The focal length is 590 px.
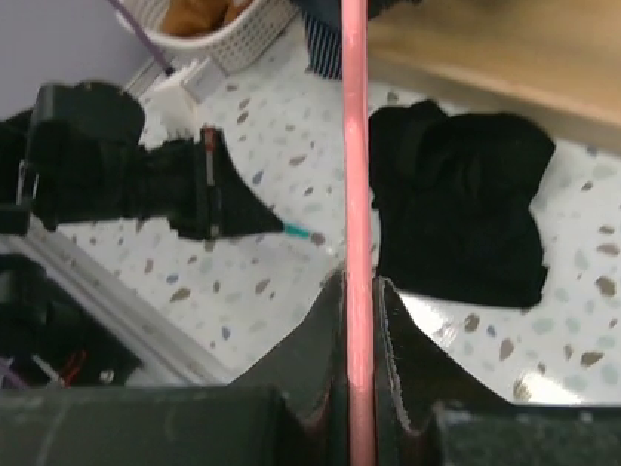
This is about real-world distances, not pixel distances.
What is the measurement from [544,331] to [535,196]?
0.473 feet

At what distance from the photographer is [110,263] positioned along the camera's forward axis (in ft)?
2.45

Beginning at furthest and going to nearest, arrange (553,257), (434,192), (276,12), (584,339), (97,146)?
(276,12)
(434,192)
(553,257)
(584,339)
(97,146)

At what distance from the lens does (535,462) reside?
1.20 inches

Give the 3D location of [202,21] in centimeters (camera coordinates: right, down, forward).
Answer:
(-13.9, -27.4, 76.6)

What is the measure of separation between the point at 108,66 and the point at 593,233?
2.396 feet

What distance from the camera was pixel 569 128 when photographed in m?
0.58

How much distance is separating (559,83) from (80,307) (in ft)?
2.01

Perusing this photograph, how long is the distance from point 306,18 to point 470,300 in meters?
0.34

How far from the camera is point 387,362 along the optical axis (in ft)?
0.29

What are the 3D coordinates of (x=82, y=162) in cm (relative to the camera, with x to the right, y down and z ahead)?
(-16.2, -5.1, 43.2)

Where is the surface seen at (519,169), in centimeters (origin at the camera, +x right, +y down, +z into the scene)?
(20.6, -6.2, 55.6)

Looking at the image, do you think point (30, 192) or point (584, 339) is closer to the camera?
point (30, 192)

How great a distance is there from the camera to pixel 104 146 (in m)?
0.43

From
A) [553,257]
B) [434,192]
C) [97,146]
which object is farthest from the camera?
[434,192]

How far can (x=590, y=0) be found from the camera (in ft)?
2.18

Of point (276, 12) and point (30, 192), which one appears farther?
point (276, 12)

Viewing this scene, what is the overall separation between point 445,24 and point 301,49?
198 mm

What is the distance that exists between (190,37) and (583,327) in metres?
0.60

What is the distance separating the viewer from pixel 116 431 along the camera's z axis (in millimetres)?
34

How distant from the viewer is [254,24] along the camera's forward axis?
0.76 meters

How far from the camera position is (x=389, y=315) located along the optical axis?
0.11 m

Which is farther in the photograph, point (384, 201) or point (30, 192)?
point (384, 201)
